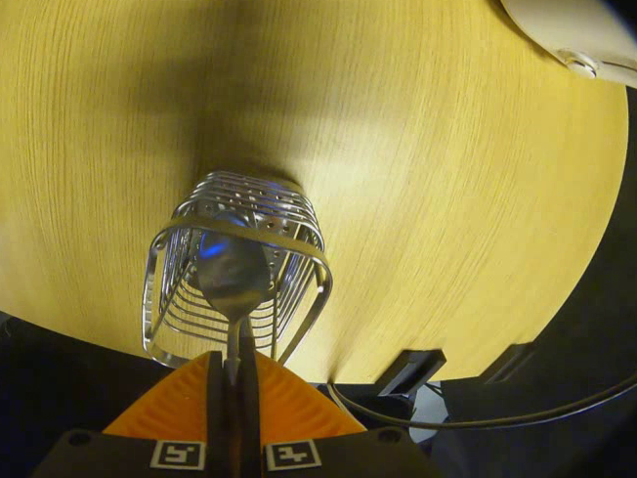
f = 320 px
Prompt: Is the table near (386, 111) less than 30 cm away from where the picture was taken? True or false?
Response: True.

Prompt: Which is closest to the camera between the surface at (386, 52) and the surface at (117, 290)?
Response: The surface at (386, 52).

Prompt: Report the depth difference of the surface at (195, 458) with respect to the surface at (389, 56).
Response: -11.0 cm.

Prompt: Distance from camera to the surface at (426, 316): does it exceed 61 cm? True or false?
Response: False.

